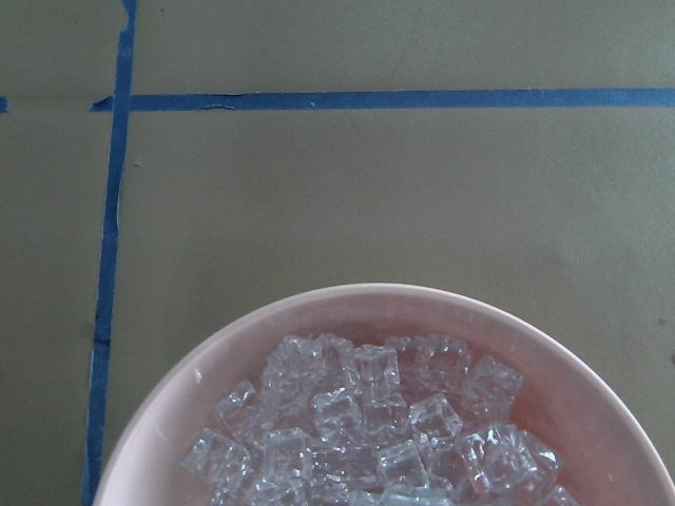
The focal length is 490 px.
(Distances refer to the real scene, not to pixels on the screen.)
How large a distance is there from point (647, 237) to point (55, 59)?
0.360m

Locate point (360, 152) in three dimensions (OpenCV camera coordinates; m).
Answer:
(0.012, -0.057, 0.279)

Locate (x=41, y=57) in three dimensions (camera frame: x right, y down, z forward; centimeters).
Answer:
(-18.3, -11.9, 29.9)

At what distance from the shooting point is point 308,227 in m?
0.276

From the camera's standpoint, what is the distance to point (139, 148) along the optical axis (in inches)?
11.34

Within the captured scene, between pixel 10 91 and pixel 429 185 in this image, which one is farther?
pixel 10 91

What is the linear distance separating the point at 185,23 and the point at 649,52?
0.885 feet

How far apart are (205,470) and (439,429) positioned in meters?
0.106

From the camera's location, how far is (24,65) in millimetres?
299

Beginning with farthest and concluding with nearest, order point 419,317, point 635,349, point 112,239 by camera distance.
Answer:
point 112,239, point 635,349, point 419,317

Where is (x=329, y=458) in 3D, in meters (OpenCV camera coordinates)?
(-0.004, 0.093, 0.220)

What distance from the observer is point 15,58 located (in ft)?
0.984

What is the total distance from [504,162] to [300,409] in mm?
172

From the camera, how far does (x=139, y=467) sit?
18.2 centimetres

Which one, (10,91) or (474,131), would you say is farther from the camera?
(10,91)

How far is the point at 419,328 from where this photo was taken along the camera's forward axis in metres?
0.209

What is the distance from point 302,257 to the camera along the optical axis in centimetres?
27.5

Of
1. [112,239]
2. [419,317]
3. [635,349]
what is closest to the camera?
[419,317]

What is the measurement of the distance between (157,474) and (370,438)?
91 mm

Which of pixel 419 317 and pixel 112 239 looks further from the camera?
pixel 112 239

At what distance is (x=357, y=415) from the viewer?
0.220 metres

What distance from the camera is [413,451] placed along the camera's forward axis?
0.697 feet

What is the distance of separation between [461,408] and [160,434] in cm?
12.7
